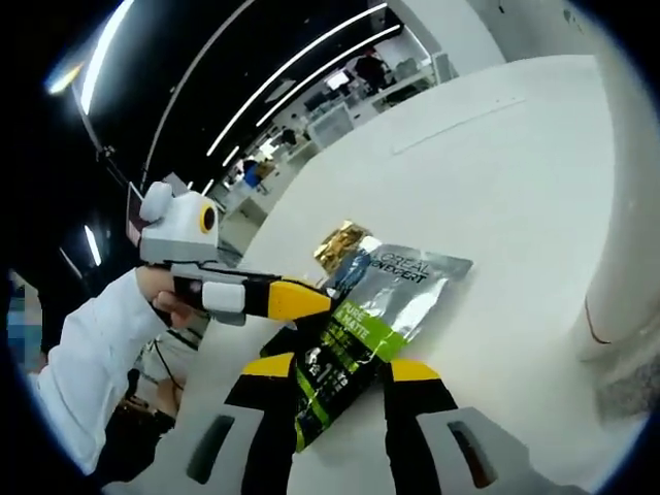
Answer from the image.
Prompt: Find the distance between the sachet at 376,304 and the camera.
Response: Depth: 6.1 in.

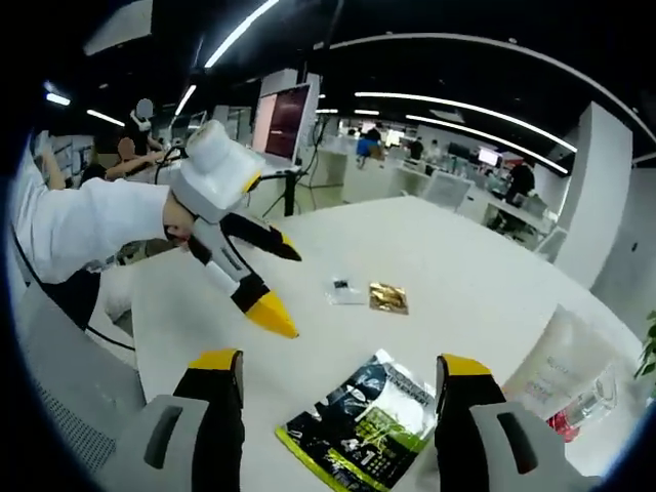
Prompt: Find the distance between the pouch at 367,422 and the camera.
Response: Depth: 6.6 in.

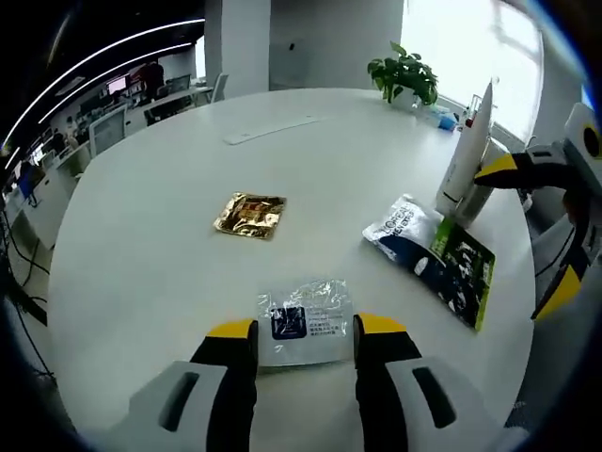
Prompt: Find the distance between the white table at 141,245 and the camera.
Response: Depth: 6.6 in.

